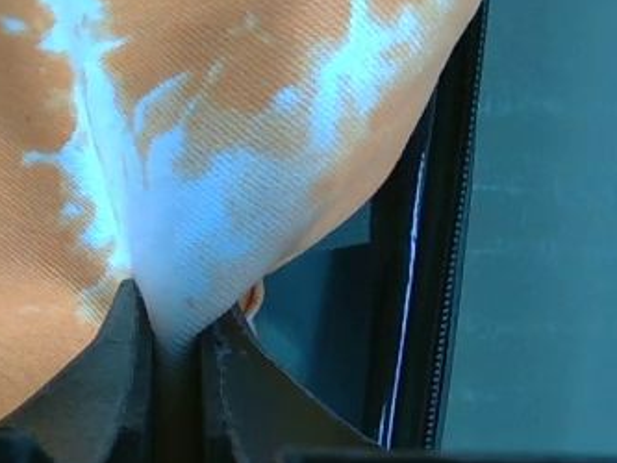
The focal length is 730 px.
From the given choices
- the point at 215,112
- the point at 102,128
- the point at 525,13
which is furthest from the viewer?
the point at 525,13

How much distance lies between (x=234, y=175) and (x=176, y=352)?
0.093 ft

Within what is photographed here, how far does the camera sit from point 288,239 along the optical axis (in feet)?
0.385

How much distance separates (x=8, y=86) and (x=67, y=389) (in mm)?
91

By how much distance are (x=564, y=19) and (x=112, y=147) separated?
0.206 metres

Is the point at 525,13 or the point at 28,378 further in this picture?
the point at 525,13

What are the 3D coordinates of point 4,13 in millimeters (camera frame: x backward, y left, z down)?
(-157, 70, -50)

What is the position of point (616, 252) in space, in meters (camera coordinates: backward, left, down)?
(-0.296, -0.116, 0.008)

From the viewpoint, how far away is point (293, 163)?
113 mm

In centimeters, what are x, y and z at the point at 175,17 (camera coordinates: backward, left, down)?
(-12.4, 2.3, -3.8)

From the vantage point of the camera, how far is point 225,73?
11.6 cm

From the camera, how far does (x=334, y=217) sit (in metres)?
0.125

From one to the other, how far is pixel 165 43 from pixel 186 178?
0.027 meters

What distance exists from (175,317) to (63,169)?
5.4cm

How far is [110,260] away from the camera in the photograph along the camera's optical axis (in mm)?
151

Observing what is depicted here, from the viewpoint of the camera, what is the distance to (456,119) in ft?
0.533

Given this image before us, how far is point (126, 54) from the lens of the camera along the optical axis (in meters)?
0.129

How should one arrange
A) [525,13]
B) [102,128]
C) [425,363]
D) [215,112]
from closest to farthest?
[215,112], [102,128], [425,363], [525,13]

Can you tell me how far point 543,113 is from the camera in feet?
0.932

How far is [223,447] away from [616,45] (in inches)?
10.24

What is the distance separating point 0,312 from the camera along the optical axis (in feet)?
0.488

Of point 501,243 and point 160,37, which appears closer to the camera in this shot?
point 160,37

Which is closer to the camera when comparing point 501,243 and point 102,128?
point 102,128
